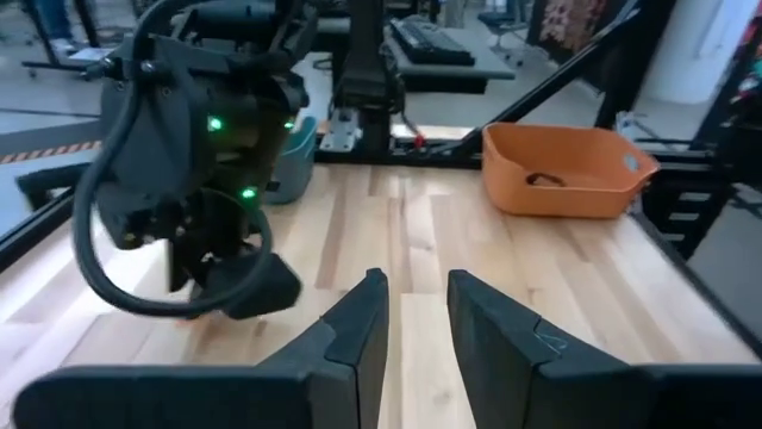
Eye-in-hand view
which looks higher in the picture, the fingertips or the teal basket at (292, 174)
the teal basket at (292, 174)
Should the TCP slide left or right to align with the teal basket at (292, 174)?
left
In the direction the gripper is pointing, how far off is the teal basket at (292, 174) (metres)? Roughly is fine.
0.38 m
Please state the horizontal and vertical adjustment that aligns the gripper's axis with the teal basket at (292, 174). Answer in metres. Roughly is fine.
left: 0.13 m / down: 0.06 m
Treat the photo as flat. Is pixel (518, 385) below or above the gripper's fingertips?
below
